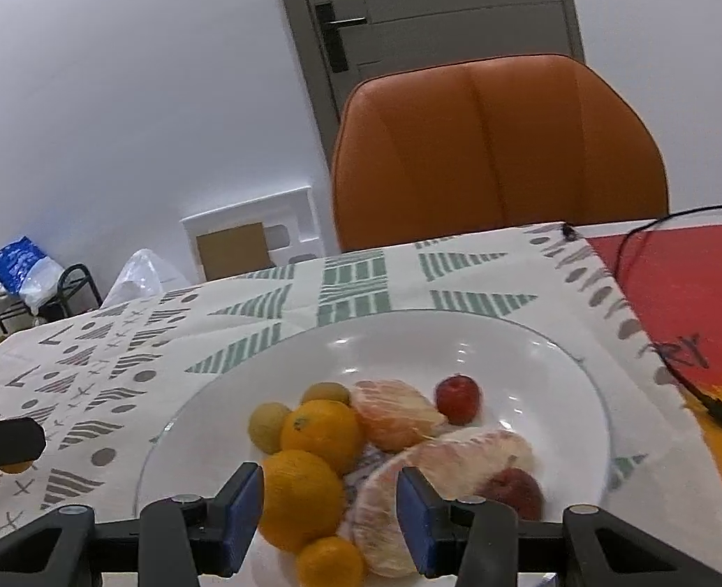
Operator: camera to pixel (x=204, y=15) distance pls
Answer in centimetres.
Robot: 145.5 cm.
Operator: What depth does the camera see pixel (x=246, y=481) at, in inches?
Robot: 4.3 in.
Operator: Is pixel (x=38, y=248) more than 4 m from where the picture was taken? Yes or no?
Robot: No.
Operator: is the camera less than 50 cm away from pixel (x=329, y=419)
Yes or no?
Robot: Yes.
